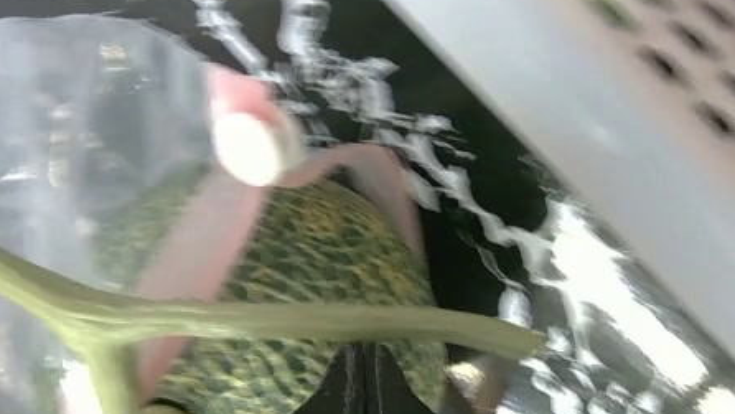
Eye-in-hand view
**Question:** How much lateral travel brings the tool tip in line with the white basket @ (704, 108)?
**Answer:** 4.4 centimeters right

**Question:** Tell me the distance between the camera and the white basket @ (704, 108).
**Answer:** approx. 8.2 centimeters

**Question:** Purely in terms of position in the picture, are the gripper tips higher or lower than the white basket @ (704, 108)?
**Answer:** lower

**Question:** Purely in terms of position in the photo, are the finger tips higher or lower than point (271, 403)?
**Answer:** higher

